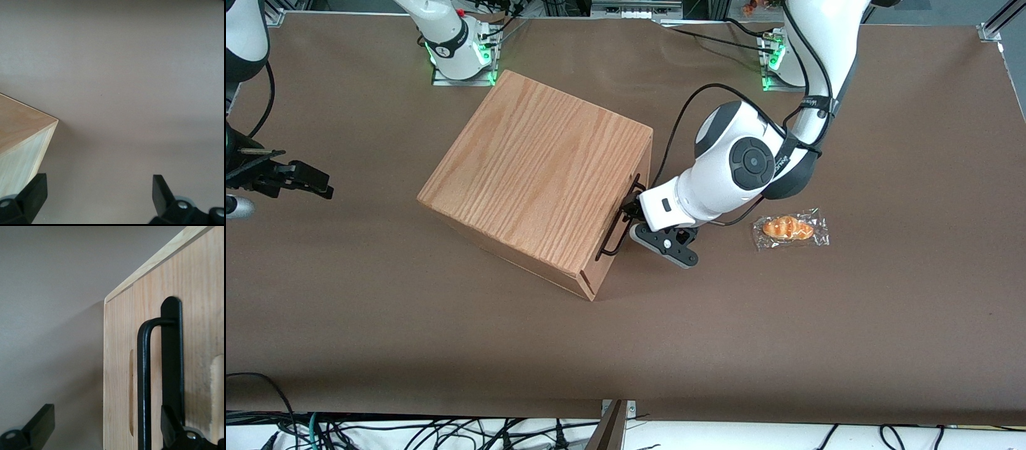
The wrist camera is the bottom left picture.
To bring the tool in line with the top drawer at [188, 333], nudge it right.
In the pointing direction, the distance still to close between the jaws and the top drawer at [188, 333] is 5 millimeters.
